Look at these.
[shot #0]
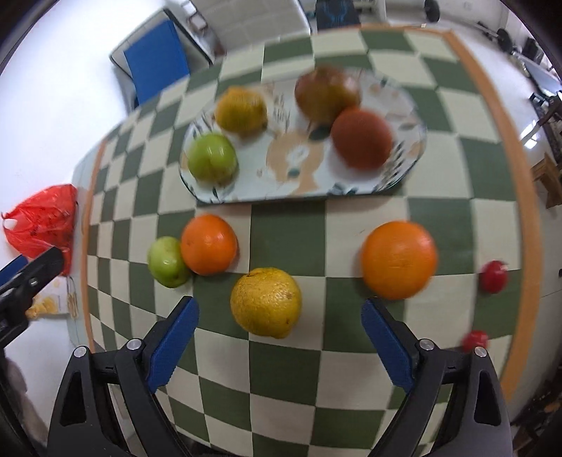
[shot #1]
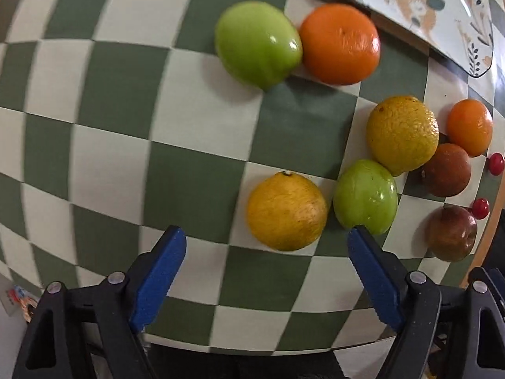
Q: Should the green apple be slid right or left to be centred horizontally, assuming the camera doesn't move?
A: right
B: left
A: B
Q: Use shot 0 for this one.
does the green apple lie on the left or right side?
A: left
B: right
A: A
